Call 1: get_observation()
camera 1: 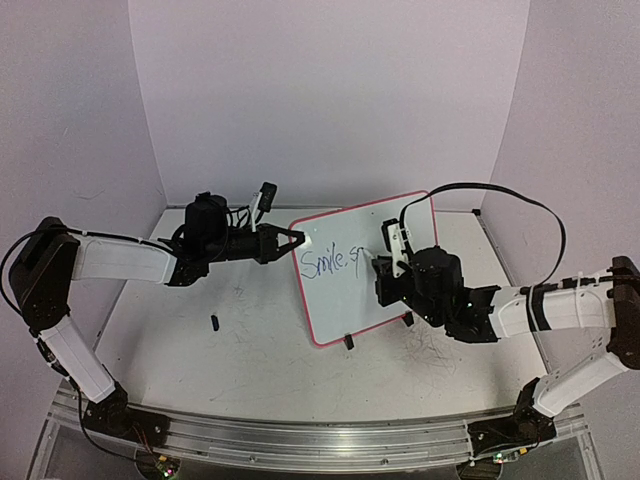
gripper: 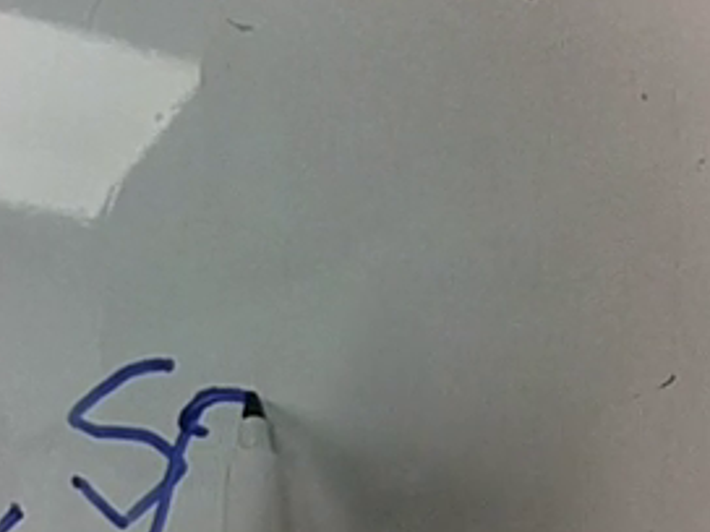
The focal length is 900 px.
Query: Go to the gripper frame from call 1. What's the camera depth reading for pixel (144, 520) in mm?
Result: 141
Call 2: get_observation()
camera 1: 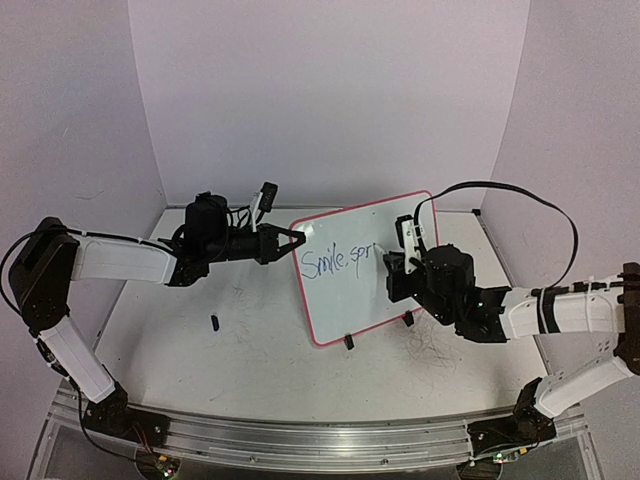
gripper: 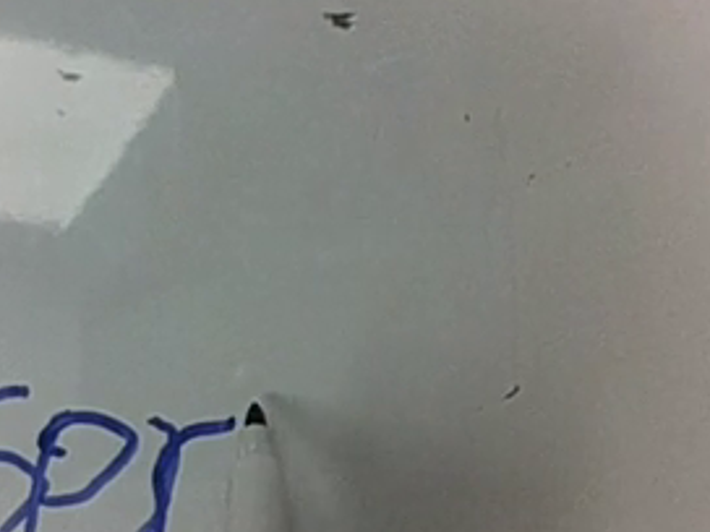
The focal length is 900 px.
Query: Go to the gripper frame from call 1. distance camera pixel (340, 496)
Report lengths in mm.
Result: 143
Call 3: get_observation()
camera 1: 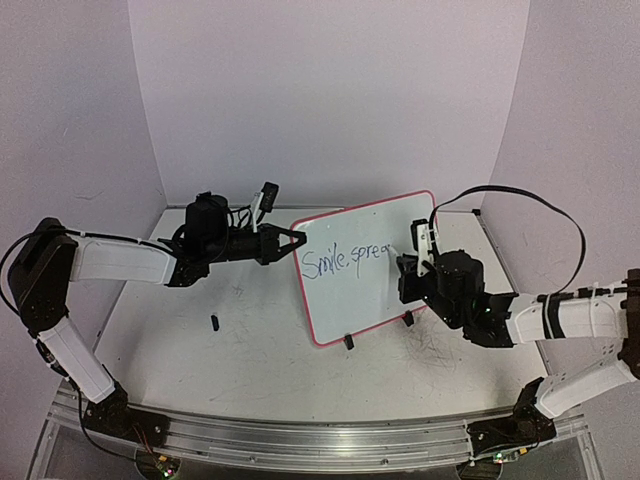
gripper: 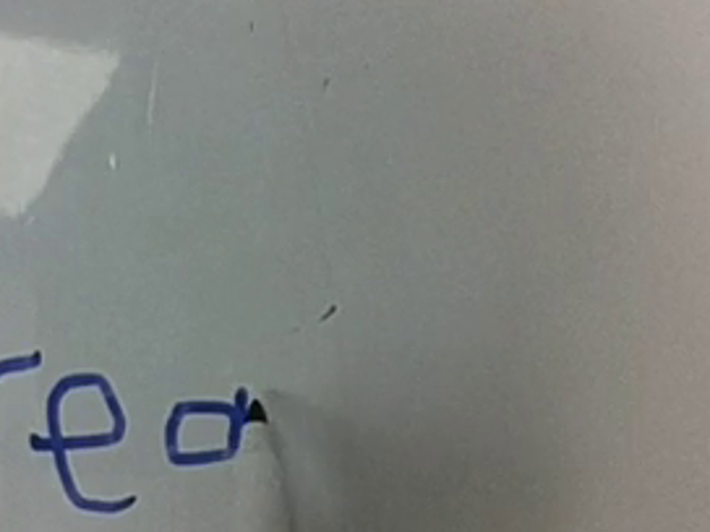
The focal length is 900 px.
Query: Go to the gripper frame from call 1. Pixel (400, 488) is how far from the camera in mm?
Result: 144
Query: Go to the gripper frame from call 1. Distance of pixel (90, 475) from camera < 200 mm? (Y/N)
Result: Y
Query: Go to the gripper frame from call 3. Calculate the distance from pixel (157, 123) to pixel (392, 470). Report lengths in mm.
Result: 70
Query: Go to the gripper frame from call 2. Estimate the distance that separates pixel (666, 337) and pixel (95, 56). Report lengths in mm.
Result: 108
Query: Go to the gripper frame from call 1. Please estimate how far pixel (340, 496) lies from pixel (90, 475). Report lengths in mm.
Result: 41
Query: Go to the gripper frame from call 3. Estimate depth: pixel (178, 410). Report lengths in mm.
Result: 144
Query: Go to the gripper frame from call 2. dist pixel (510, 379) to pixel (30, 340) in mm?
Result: 81
